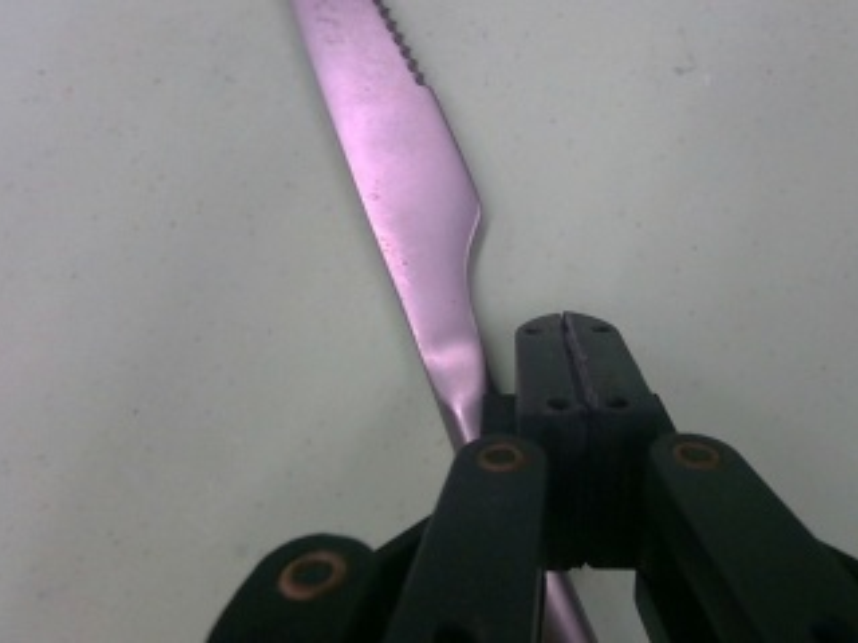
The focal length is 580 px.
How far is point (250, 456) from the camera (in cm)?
10.9
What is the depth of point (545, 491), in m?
0.07
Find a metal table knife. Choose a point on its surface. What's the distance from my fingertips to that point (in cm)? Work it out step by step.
Where the fingertips would meet: pixel (564, 360), depth ≈ 11.4 cm
Metal table knife: pixel (416, 172), depth ≈ 11.6 cm
Forward = object depth − fingertip depth = 11.6 − 11.4 = 0.2 cm
Right of the fingertips ≈ -2.9 cm
Down from the fingertips ≈ -3.7 cm
Straight-line distance = √(forward² + right² + down²) = √(0.2² + (-2.9)² + (-3.7)²) = 4.7 cm
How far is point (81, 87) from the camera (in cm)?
11.4
